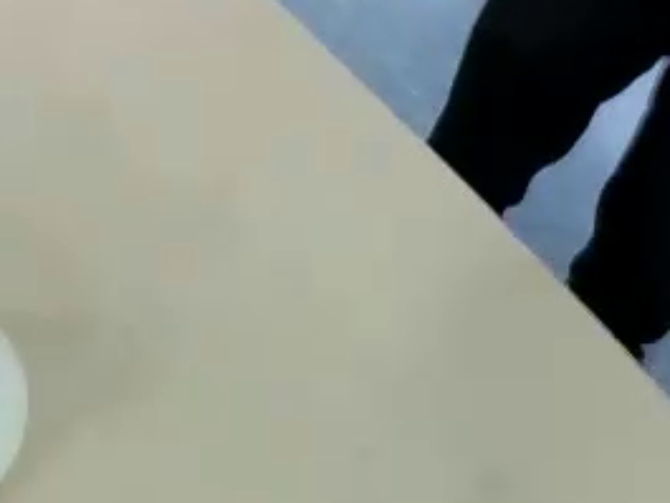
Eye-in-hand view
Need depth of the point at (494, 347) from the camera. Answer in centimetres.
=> 46.7 centimetres
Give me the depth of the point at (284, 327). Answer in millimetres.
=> 438 millimetres
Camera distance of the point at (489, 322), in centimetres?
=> 47.3 centimetres
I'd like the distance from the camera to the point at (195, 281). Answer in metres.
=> 0.437 metres
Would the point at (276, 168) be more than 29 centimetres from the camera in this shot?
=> yep
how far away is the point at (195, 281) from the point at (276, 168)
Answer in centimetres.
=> 8.2 centimetres
